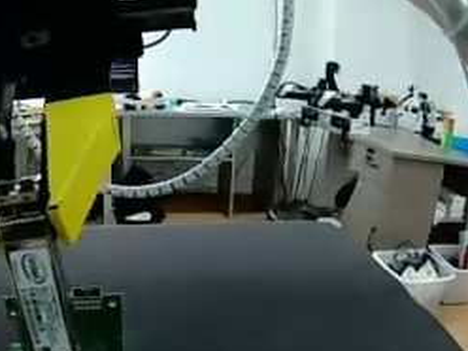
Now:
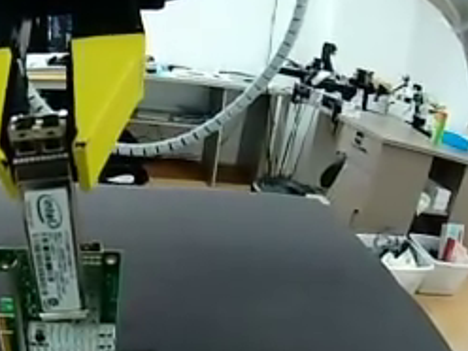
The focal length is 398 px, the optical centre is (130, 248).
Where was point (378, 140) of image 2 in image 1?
[388, 154]
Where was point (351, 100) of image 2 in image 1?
[359, 117]
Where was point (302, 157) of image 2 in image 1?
[316, 180]
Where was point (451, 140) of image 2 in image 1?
[461, 145]
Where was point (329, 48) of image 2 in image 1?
[332, 66]
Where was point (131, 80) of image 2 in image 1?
[101, 139]
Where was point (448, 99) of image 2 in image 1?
[453, 104]
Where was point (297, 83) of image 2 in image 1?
[304, 106]
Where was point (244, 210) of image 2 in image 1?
[255, 240]
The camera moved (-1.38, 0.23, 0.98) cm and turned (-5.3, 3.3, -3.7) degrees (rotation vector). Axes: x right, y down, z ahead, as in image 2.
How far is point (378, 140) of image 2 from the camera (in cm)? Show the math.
Match in image 1: (388, 154)
Lens distortion: too large to triangulate
Depth ≈ 158.1 cm
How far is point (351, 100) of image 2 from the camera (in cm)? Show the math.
Match in image 1: (359, 117)
Lens distortion: too large to triangulate
Depth ≈ 181.1 cm
